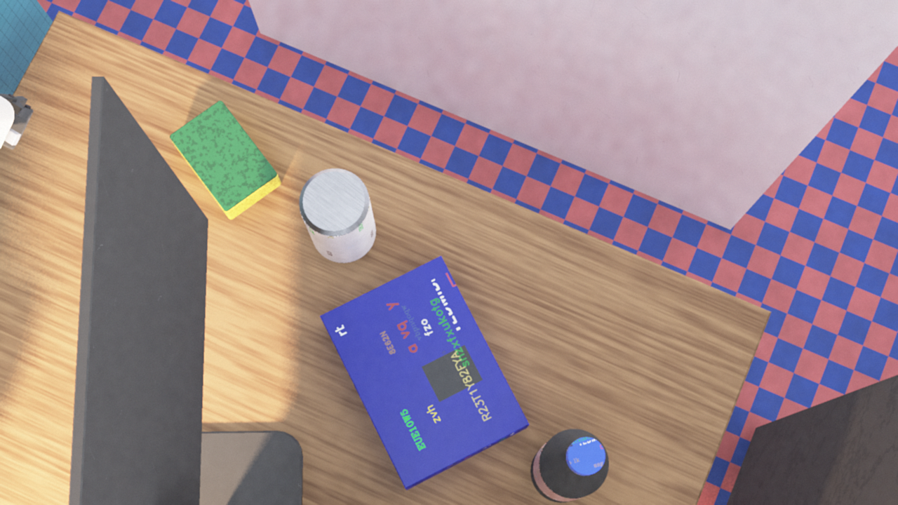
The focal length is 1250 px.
Looking at this photo, what's the depth of the can at 338,214? A rough figure will do. Answer in a sentence.
The can at 338,214 sits about 4ft away.
Estimate the distance from the camera to the sponge at 225,159. A rough figure will do. Tell me briefly.
Estimated at 4ft.
Seen from the camera, which is farther off, the spot at pixel 76,142 or the spot at pixel 215,60? Answer in a sentence.
The more distant is the spot at pixel 215,60.
depth check: the bottle at 570,466 vs the spot at pixel 71,304, which is farther
Answer in a sentence.
The more distant is the spot at pixel 71,304.
Compute the depth of the box at 424,372 in camera coordinates. A rough figure will do. Tell me briefly.
About 4ft from the camera.
